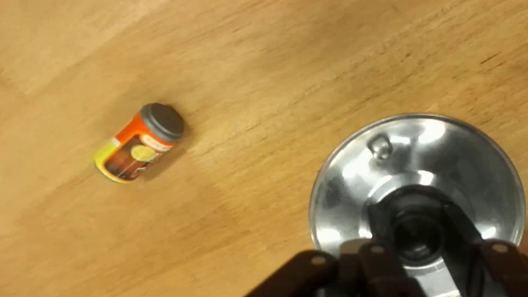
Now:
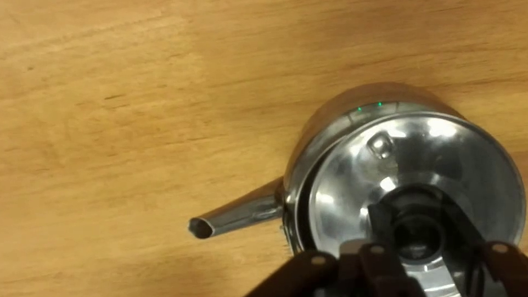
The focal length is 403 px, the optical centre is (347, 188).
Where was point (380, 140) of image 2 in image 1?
moved
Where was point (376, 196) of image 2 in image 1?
moved
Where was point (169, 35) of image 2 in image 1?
out of view
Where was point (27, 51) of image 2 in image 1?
[406, 37]
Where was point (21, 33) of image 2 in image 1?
[400, 20]
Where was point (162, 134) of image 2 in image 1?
out of view
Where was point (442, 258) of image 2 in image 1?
moved
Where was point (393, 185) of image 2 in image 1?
moved
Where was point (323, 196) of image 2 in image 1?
moved
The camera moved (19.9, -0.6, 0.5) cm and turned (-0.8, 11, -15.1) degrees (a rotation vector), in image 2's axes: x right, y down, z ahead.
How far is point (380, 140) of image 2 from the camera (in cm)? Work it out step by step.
Same point in image 1: it moved, so can't triangulate
Depth by eye ≈ 16.3 cm
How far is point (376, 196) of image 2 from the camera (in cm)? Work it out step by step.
Same point in image 1: it moved, so can't triangulate
Depth by eye ≈ 16.6 cm
